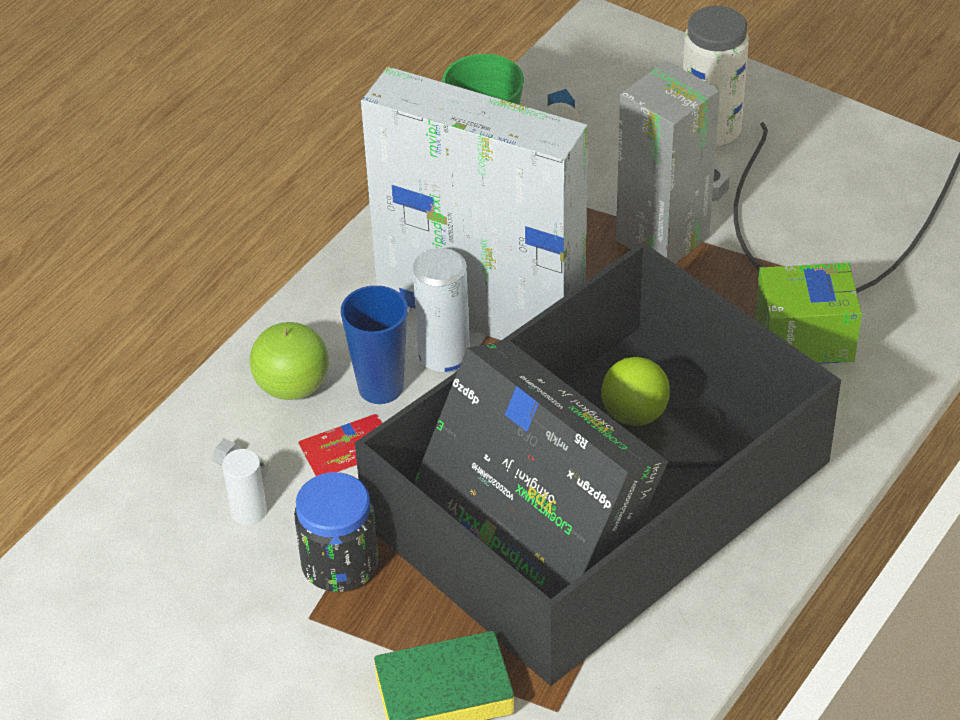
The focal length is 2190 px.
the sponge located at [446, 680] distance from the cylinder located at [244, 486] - 0.28 m.
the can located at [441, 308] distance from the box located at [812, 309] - 0.37 m.
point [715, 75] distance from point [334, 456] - 0.61 m.
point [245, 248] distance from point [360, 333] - 1.24 m.
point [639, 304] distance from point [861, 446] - 0.27 m.
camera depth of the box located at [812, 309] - 2.18 m.
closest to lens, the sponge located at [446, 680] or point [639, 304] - The sponge located at [446, 680].
